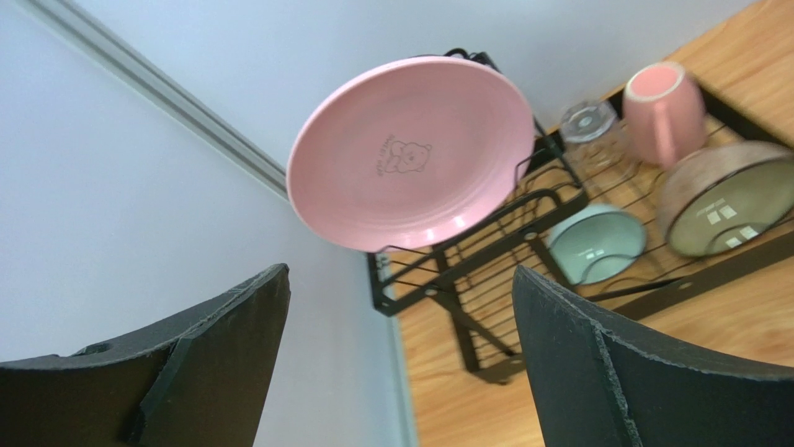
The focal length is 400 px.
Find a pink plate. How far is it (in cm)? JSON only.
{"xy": [414, 141], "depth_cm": 33.0}
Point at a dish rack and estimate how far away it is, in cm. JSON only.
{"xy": [456, 272], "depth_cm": 33.5}
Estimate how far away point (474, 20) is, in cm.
54.1
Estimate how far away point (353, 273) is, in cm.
74.2
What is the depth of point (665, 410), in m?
0.06
